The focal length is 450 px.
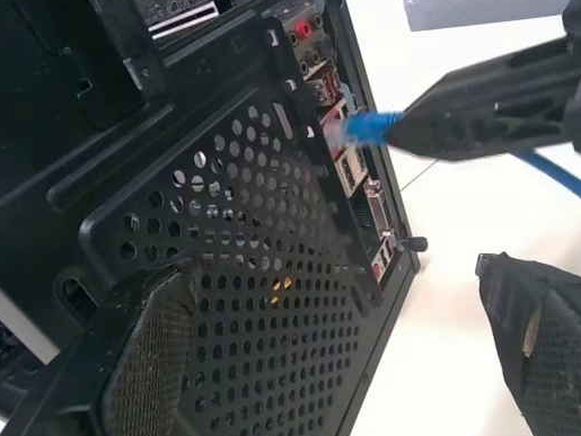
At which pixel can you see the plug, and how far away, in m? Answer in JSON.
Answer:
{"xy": [366, 128], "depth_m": 0.188}

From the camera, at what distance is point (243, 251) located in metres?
0.151

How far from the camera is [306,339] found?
0.595 ft

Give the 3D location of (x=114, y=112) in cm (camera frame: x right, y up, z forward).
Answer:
(-4.4, 2.6, 11.2)

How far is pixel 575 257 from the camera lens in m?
0.251

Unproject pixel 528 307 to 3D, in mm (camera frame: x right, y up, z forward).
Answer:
(42, -16, 77)

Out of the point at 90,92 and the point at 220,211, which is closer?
the point at 90,92

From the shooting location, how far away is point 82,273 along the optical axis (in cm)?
10.3

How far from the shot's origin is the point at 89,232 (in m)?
0.103

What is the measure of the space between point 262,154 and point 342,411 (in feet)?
0.406

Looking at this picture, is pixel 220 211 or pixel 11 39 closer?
pixel 11 39

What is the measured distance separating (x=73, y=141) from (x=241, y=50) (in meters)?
0.071

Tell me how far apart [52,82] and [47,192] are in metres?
0.024

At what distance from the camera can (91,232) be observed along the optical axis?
103 millimetres

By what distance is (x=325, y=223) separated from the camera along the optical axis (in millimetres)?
194

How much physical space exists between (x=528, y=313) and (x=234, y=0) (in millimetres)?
179

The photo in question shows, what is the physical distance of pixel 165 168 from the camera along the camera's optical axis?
0.405 ft

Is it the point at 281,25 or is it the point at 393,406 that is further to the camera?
the point at 393,406
